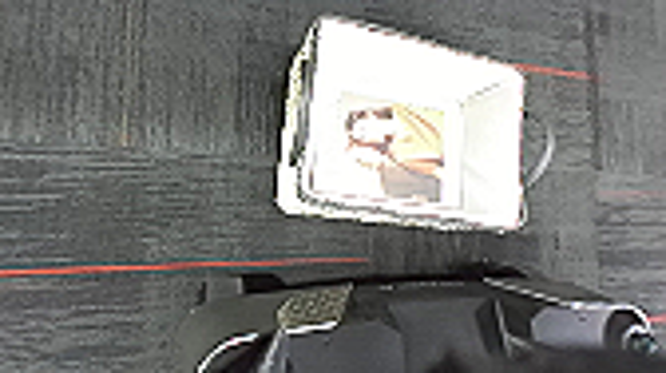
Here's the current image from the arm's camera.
Q: Say which is more distant from the camera: the floor at pixel (128, 188) or point (545, 259). Return JSON.
A: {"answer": "point (545, 259)"}
Q: Which is further off, point (465, 319) or the basket at pixel (402, 140)? Return JSON.
A: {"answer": "basket at pixel (402, 140)"}
Q: Is point (89, 184) or is point (394, 311) the farther one from the camera? Return JSON.
A: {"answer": "point (89, 184)"}
Q: What is the depth value of point (109, 109) in inches? Return JSON.
A: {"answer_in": 22.1}
Q: So how far away from us is point (172, 140) in this picture in inches? Return JSON.
A: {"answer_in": 23.2}
